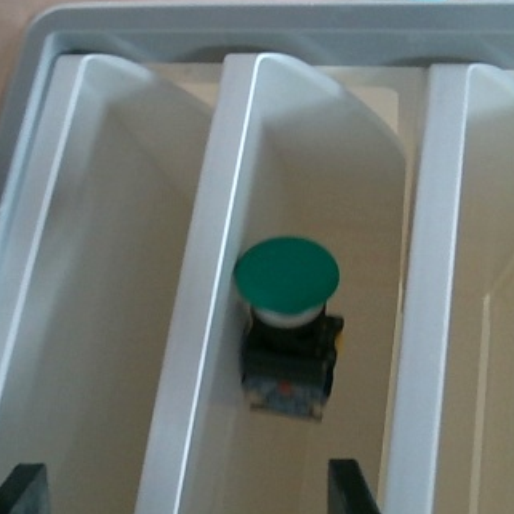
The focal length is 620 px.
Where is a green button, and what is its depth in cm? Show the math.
Position in the image: (285, 276)
Edge pixels: (286, 237), (286, 314)
Size in pixels = 314 − 237 = 77 px
True size ≈ 2.8 cm
Distance = focal length × true size / size in pixels = 620 × 2.8 / 77 = 22.5 cm
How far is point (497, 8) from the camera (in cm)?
18.9
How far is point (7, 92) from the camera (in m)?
0.224
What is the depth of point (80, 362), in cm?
24.4
